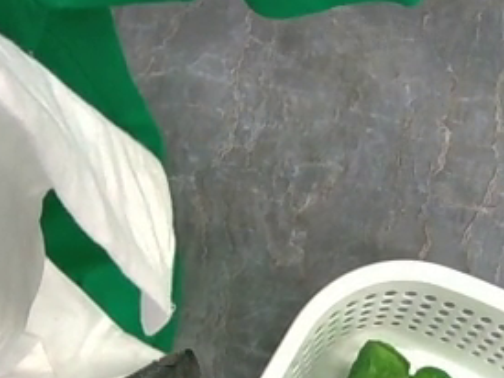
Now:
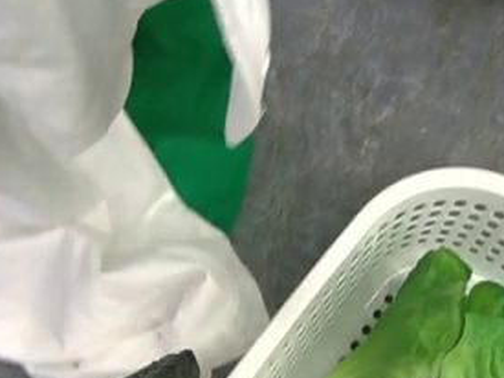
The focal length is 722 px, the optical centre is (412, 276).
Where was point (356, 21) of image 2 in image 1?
[267, 113]
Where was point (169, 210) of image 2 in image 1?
[106, 338]
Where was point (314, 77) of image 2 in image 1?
[233, 177]
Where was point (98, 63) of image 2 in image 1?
[6, 270]
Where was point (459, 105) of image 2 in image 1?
[379, 181]
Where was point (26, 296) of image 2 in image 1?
out of view
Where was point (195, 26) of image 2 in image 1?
hidden
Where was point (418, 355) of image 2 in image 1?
out of view
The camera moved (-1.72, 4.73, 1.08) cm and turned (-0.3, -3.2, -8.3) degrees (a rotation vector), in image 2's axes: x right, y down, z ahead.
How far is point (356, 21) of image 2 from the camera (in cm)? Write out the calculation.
Same point in image 1: (267, 113)
Lens distortion: small
Without the rotation = (267, 113) rotated by (0.3, 3.2, 8.3) degrees = (333, 94)
Shift in y = 94 − 21 = 73 px
Pixels from centre = 94 − 276 = -182 px
Depth = (focal length × move down − pixels from centre × move ahead) ÷ shift = (722 × 4.73 − (-182) × 1.08) ÷ 73 = (3415.06 − (-196.56)) ÷ 73 = 3611.62 ÷ 73 = 49.5 cm
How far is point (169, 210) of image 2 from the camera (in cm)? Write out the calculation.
Same point in image 1: (106, 338)
Lens distortion: small
Without the rotation = (106, 338) rotated by (0.3, 3.2, 8.3) degrees = (147, 292)
Shift in y = 292 − 210 = 82 px
Pixels from centre = 292 − 276 = 16 px
Depth = (focal length × move down − pixels from centre × move ahead) ÷ shift = (722 × 4.73 − 16 × 1.08) ÷ 82 = (3415.06 − 17.28) ÷ 82 = 3397.78 ÷ 82 = 41.4 cm
